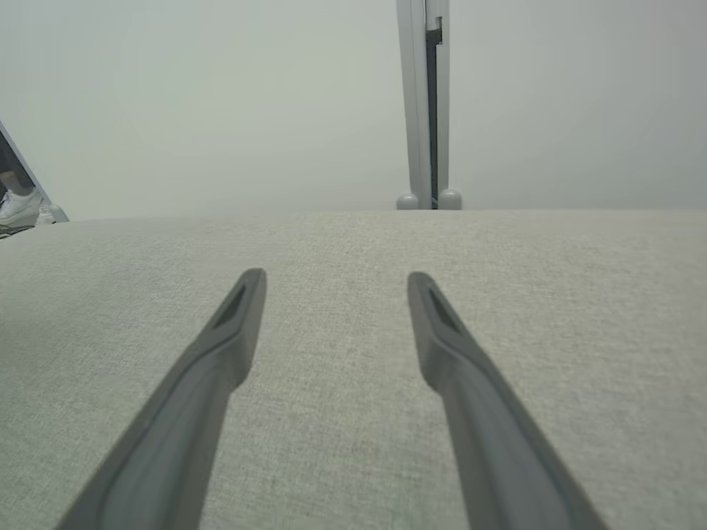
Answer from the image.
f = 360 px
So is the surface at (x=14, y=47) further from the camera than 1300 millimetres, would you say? Nope
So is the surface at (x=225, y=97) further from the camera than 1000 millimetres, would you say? Nope
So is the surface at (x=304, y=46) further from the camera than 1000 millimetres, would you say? Nope
